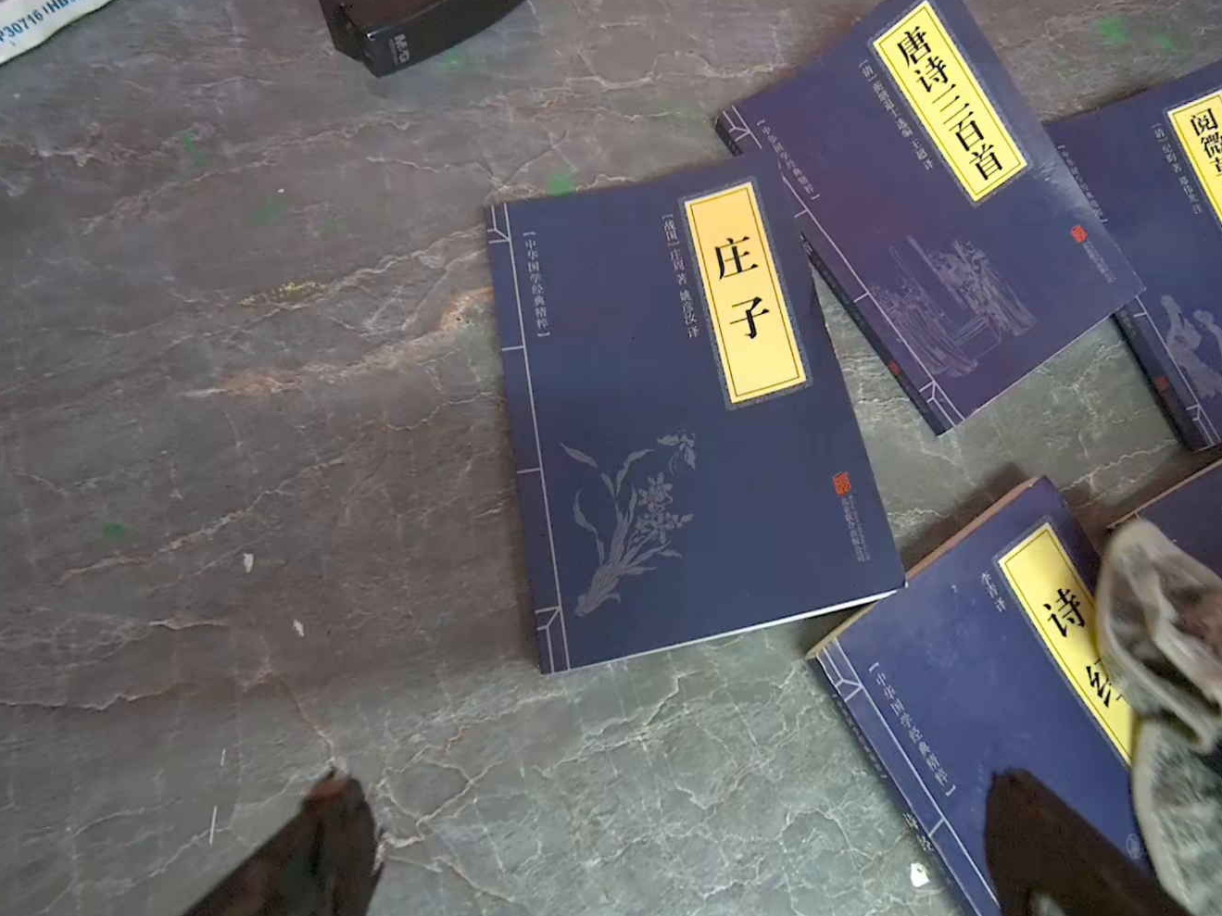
Operator: To centre the black stapler, which direction would be productive to pan, right or left? Format: JSON
Robot: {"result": "left"}
Operator: To set a cup down as far from the black stapler as possible, which side of the image should it go on, left or right? Format: JSON
Robot: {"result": "right"}
